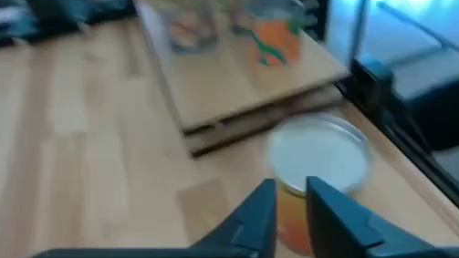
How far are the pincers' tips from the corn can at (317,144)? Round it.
11 cm
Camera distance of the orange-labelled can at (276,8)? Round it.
34 cm
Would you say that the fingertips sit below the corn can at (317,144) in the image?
yes
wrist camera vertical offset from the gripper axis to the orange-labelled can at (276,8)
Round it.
8 cm up
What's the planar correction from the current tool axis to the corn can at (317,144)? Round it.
3 cm right; 2 cm down
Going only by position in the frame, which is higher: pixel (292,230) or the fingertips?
the fingertips
